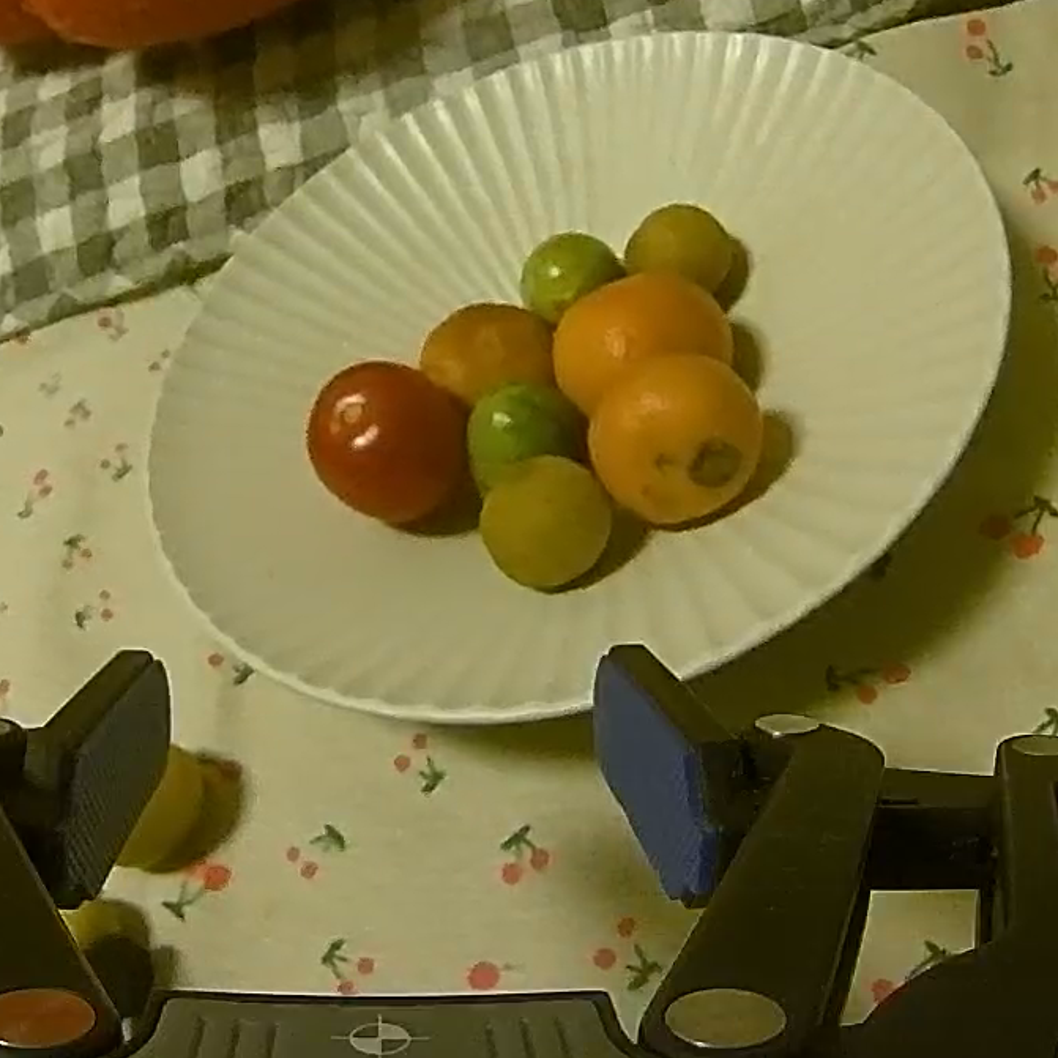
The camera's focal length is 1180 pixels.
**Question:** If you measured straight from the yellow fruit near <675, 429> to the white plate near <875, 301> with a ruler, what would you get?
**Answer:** 6.3 centimeters

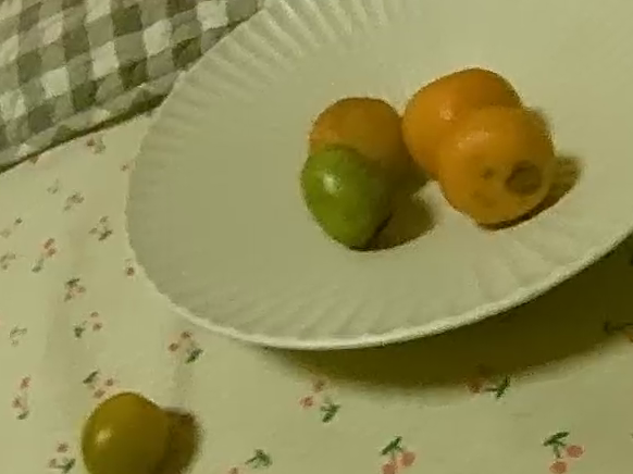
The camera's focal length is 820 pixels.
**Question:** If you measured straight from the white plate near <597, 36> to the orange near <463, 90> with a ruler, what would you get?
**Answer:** 6.2 centimeters

